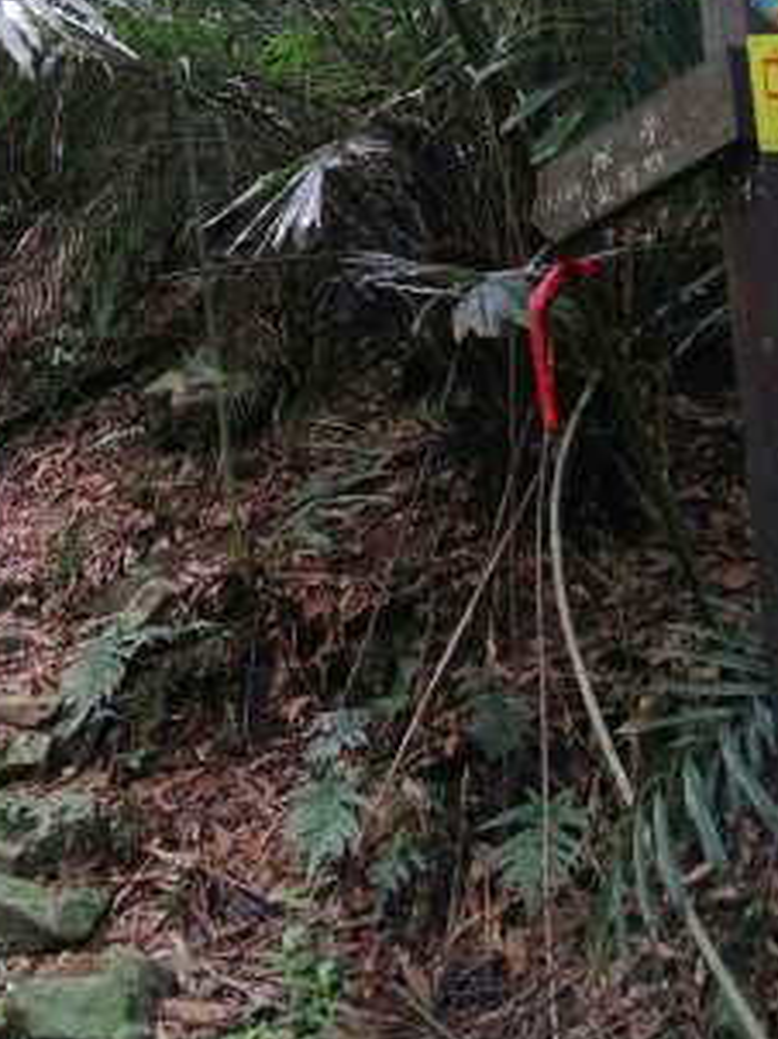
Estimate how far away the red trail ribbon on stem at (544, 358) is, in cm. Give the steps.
Opposite edges: (584, 257), (545, 436)
Actual span ~ 34.0 cm
Span in the image = sqrt((584 - 545)**2 + (436 - 257)**2) = 183 px
Focal length ~ 1510 px
Depth = focal length * actual span / span in the image = 1510 * 34.0 / 183 = 280.5 cm
